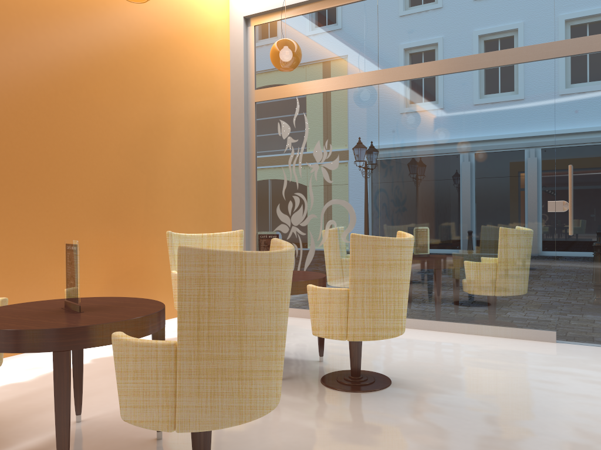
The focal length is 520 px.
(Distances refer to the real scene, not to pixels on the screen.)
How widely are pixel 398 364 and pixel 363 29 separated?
3.46 m

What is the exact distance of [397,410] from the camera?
118 inches

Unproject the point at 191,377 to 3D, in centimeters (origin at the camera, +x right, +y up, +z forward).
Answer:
(-38, -53, 182)

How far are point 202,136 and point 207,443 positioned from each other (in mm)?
4147

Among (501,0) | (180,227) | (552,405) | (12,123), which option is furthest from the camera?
(180,227)

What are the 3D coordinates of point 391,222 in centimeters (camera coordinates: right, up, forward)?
(93, 2, 532)

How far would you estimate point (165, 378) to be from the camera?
71.7 inches

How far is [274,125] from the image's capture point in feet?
19.7

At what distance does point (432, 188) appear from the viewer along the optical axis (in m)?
5.10

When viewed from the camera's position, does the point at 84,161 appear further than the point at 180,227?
No

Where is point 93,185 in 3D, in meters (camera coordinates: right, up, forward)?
(-1.80, 0.34, 4.53)

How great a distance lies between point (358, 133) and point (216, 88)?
177 centimetres

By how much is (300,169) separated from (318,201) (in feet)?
1.42

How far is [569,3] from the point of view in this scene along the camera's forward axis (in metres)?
4.49

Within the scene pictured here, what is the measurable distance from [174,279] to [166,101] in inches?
78.6

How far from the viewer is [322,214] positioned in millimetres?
5713

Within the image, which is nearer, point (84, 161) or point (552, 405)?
point (552, 405)

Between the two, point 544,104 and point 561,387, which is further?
point 544,104

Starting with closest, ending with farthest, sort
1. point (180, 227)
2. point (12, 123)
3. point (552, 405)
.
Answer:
1. point (552, 405)
2. point (12, 123)
3. point (180, 227)

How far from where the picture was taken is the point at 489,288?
4.85 m

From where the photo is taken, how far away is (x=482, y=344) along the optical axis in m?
4.53

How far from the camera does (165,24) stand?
5.29 meters

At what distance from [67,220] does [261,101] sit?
2712 mm
